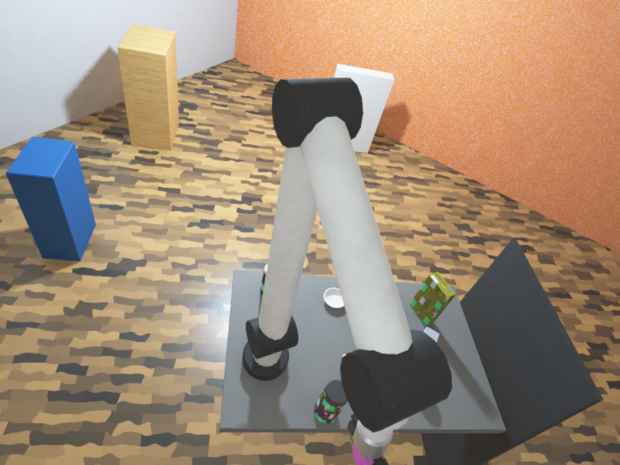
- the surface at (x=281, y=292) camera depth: 88.7 centimeters
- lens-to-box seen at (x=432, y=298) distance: 130.8 centimeters
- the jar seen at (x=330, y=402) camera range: 99.3 centimeters
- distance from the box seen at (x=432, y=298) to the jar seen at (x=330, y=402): 50.9 centimeters
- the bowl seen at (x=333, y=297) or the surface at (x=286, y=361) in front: the surface at (x=286, y=361)
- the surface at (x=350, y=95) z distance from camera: 60.4 centimeters
